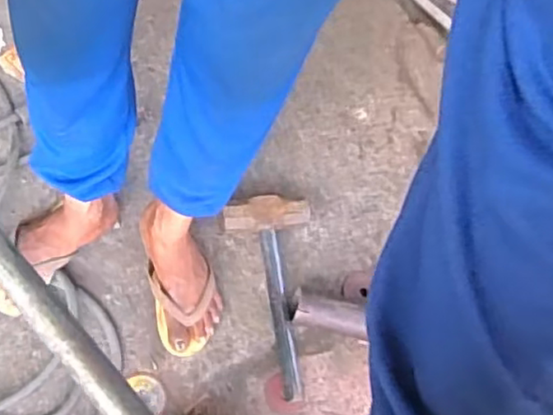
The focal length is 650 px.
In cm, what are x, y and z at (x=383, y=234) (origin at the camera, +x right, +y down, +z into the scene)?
(16.0, 4.6, 111.4)

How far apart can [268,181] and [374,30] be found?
378 millimetres

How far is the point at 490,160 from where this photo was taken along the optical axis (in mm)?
273

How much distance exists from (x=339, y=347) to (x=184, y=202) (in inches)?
13.43

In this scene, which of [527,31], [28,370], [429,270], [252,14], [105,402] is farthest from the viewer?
[28,370]

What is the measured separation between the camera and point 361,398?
0.98 meters

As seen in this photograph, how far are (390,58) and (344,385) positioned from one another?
613 millimetres

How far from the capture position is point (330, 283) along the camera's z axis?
106.4cm

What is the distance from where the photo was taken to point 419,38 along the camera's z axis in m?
1.31

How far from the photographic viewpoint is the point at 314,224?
3.630ft

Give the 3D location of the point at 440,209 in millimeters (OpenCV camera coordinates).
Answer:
(64, 2, 294)

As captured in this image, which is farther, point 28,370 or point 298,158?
point 298,158

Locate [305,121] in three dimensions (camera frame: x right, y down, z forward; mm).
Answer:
(41, -145, 1179)

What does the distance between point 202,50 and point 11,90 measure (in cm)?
57.0

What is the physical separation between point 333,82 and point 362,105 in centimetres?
6.5

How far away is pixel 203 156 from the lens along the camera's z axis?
762 millimetres

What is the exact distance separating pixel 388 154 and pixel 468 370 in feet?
3.03

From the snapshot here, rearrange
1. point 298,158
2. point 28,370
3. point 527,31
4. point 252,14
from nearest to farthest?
1. point 527,31
2. point 252,14
3. point 28,370
4. point 298,158

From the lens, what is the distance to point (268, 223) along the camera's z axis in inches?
40.89

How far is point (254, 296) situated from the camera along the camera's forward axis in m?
1.03

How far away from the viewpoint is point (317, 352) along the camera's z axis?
1.00 meters

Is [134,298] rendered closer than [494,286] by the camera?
No

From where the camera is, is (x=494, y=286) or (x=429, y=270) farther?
(x=429, y=270)
